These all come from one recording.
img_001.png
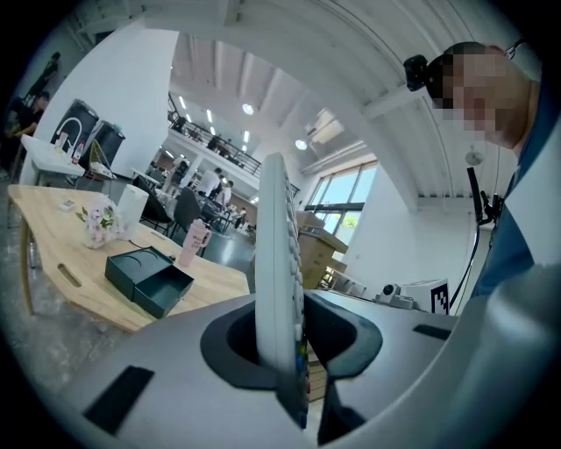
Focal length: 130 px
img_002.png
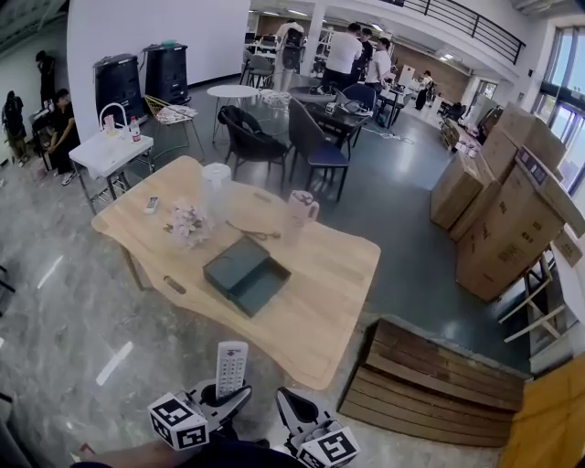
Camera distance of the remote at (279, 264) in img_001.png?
About 0.08 m.
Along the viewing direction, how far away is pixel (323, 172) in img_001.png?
About 5.70 m.
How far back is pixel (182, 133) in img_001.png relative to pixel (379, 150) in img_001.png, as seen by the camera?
About 2.85 m.
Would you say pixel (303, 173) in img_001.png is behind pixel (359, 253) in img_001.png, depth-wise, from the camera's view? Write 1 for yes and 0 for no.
1
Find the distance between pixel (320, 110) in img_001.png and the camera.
About 3.47 m.
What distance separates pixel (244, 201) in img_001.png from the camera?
About 6.16 m.
